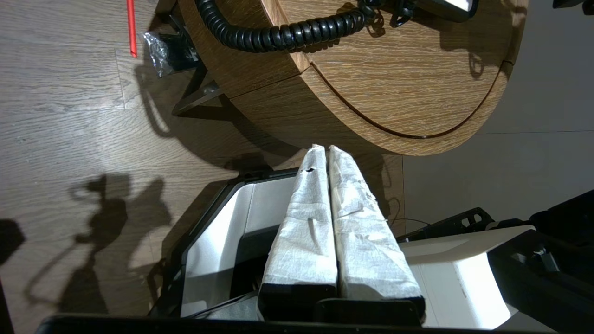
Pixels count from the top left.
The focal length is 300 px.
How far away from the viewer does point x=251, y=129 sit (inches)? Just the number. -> 33.3
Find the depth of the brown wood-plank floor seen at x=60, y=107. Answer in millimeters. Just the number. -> 612
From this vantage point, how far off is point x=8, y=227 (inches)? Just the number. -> 23.0
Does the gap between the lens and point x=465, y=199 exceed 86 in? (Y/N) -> N
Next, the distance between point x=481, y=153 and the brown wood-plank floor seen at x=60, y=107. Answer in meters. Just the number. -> 1.072
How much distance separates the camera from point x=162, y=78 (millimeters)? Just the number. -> 712
